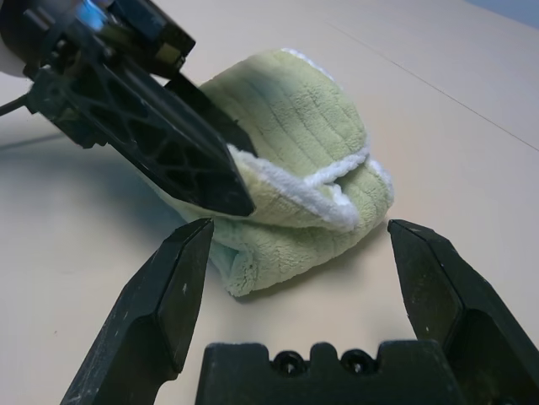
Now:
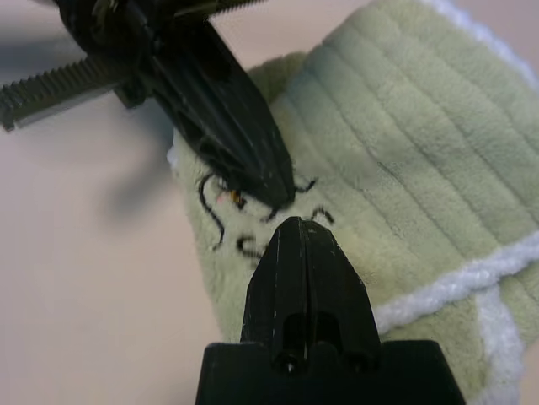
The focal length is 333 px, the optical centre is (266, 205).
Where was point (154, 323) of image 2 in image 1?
[120, 255]
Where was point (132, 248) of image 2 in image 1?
[97, 215]
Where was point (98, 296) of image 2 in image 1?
[75, 245]
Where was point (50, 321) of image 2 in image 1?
[38, 263]
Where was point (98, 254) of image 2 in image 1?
[71, 221]
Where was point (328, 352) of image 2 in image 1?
on the gripper
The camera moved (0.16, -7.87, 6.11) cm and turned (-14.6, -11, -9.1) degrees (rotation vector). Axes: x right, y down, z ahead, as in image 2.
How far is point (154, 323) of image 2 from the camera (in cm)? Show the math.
Same point in image 1: (120, 255)
Lens distortion: small
Corrected for the turn = (120, 255) rotated by (14.6, 11, 9.1) degrees = (192, 152)
Parallax in y = 152 - 323 = -171 px
Pixels from centre = 152 - 205 = -53 px
Depth = (focal length * move down - pixels from centre * move ahead) / parallax = (333 * (-7.87) - (-53) * 6.11) / (-171) = (-2620.71 - (-323.83)) / (-171) = -2296.88 / (-171) = 13.4 cm
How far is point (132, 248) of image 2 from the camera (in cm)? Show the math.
Same point in image 1: (97, 215)
Lens distortion: small
Corrected for the turn = (97, 215) rotated by (14.6, 11, 9.1) degrees = (174, 110)
Parallax in y = 110 - 248 = -138 px
Pixels from centre = 110 - 205 = -95 px
Depth = (focal length * move down - pixels from centre * move ahead) / parallax = (333 * (-7.87) - (-95) * 6.11) / (-138) = (-2620.71 - (-580.45)) / (-138) = -2040.26 / (-138) = 14.8 cm
